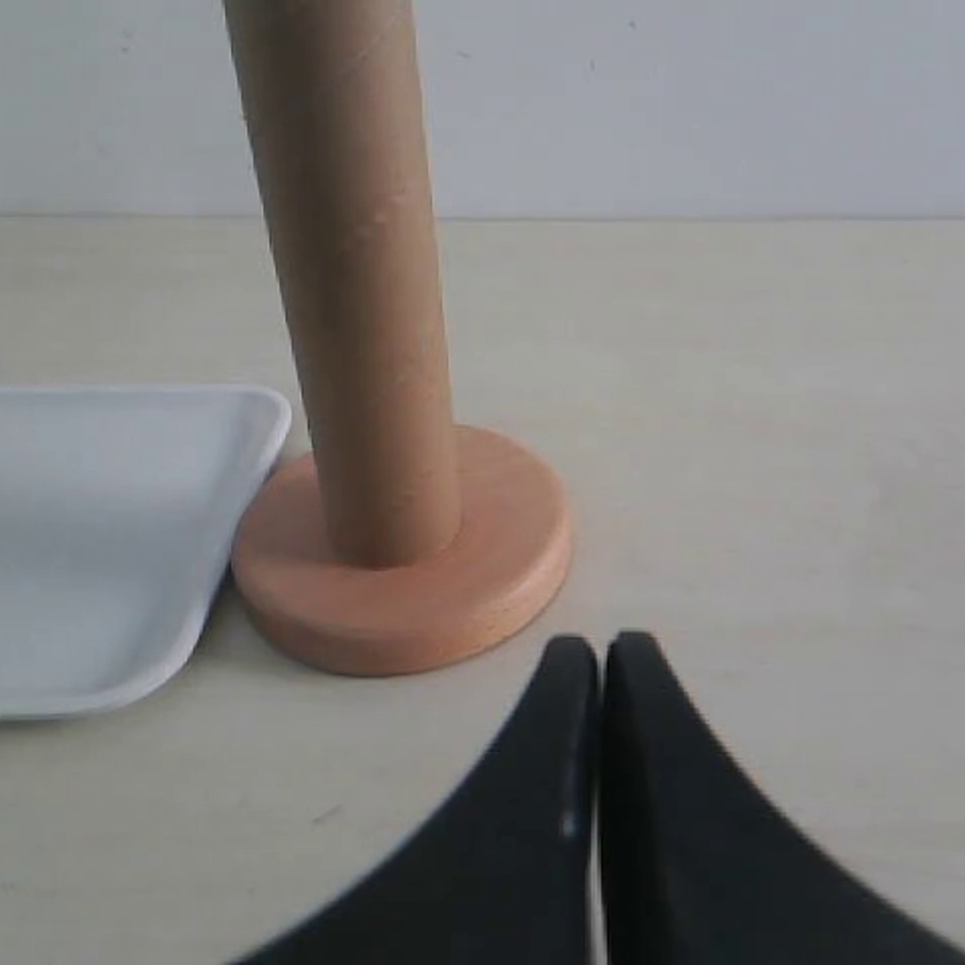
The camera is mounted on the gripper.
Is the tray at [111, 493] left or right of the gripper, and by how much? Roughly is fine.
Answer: left 21 cm
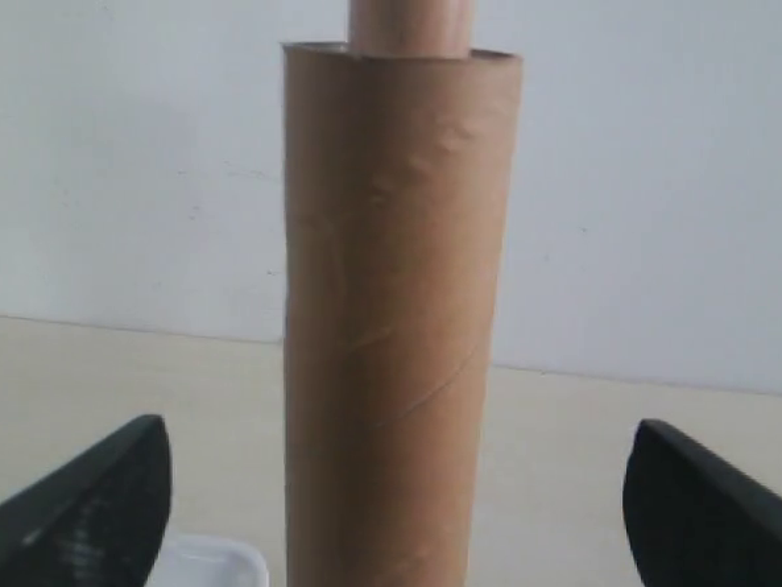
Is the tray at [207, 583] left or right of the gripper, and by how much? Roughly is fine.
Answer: left 10 cm
